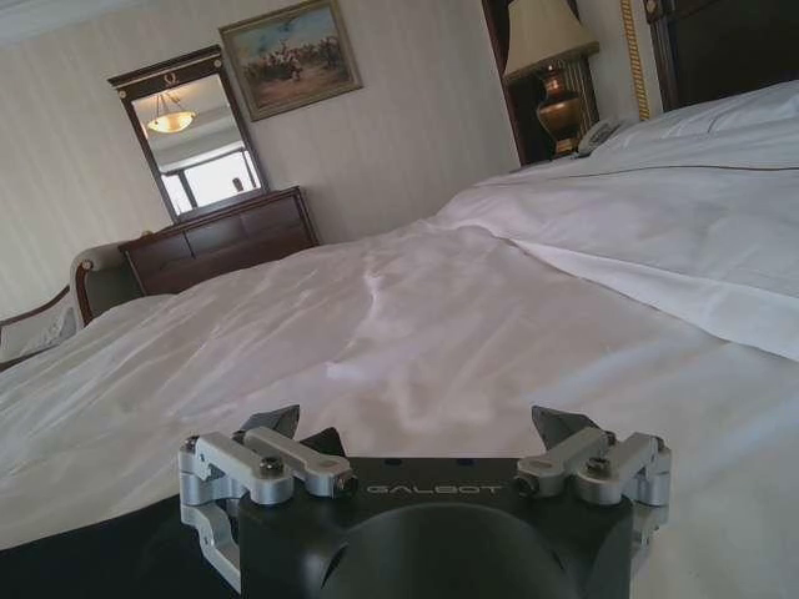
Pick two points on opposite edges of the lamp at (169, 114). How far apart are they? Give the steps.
Actual span ≈ 23.6 cm
Edge pixels: (156, 110), (191, 121)
Span in the image = √((191 − 156)² + (121 − 110)²) = 37 px
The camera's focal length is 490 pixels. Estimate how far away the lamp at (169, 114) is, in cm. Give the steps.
Distance = focal length × actual span / span in the image = 490 × 23.6 / 37 = 312.5 cm
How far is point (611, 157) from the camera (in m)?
0.862
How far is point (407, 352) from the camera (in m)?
0.458
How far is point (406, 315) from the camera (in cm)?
58.3
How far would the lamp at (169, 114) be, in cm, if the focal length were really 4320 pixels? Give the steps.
Distance = focal length × actual span / span in the image = 4320 × 23.6 / 37 = 2755.5 cm
